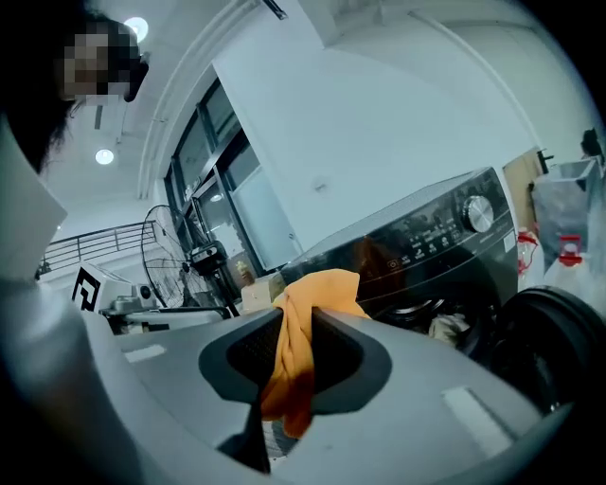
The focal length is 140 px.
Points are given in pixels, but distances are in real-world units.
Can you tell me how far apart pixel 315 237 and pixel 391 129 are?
955 mm

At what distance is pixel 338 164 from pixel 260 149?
2.491ft

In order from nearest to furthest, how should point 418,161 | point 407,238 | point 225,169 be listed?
1. point 407,238
2. point 418,161
3. point 225,169

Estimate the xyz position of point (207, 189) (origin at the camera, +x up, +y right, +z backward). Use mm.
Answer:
(870, -1620, -2184)

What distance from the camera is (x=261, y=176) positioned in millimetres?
1641

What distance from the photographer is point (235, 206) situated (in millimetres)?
1956

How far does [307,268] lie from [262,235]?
1.568 m

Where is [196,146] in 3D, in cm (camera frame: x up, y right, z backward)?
(194.7, -216.8, -228.4)

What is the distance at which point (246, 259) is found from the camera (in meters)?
2.031

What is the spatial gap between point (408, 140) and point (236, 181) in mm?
2102

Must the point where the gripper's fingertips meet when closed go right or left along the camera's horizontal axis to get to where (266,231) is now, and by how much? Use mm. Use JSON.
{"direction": "left", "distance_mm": 423}

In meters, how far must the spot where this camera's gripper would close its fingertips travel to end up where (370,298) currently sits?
0.252

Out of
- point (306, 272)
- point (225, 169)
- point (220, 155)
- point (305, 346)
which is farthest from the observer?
point (225, 169)

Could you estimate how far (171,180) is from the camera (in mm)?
3109

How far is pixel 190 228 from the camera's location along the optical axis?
2682 millimetres

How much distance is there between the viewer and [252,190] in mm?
1757

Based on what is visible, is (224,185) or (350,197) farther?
(224,185)

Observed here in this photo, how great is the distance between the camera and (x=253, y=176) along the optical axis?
1703 millimetres

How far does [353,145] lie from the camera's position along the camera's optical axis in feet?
2.794

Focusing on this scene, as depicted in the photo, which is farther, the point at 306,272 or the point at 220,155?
the point at 220,155

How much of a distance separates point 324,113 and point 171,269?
16.629ft

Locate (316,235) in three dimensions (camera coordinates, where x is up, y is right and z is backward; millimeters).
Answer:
(33, 130, -1129)

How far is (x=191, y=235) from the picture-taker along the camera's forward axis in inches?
105.04

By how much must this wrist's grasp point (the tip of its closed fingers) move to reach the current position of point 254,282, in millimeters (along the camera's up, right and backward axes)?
(-442, -519, -1449)

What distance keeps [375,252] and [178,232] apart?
4.401m

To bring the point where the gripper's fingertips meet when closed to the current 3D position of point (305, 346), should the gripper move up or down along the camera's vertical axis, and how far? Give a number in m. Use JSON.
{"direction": "down", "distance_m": 0.029}

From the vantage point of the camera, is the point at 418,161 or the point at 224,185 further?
the point at 224,185
